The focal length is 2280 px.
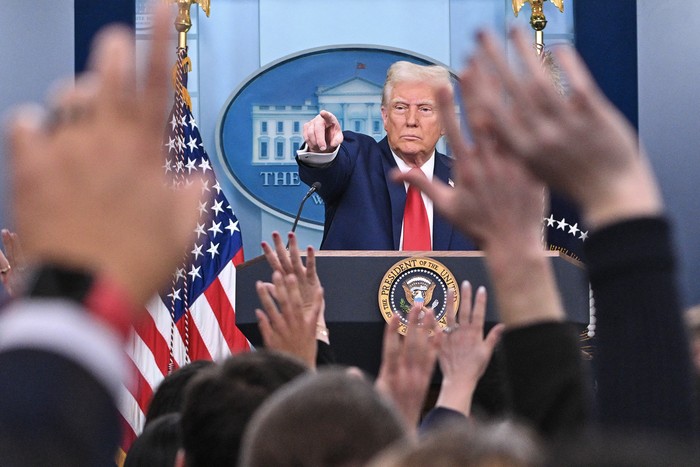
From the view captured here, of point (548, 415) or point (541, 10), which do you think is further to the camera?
point (541, 10)

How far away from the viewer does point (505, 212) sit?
2.13 m

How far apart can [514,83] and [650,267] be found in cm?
21

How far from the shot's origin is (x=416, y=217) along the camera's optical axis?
24.5 feet

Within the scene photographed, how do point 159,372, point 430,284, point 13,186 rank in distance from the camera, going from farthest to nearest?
point 159,372
point 430,284
point 13,186

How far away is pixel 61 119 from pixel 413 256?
4756 mm

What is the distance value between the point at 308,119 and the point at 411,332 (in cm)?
834

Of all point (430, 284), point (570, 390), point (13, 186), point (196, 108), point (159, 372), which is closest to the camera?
point (13, 186)

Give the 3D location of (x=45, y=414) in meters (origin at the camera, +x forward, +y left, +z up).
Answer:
(1.25, 0.17, -0.10)

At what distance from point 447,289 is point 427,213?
1361 mm

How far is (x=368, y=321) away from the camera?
6.09 metres

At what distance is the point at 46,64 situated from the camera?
11.3m

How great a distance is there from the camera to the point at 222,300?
10336 mm

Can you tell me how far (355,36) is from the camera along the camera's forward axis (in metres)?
12.1

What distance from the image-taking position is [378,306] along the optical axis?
240 inches

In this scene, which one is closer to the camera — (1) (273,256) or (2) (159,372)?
(1) (273,256)

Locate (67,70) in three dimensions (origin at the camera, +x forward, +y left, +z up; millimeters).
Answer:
(11531, 1428, 824)

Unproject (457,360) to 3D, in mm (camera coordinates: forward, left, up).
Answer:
(3916, -185, -218)

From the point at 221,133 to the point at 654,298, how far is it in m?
10.1

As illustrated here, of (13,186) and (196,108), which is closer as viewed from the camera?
(13,186)

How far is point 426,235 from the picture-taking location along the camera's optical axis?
740 cm

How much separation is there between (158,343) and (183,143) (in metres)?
1.22

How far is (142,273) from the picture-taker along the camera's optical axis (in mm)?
1364
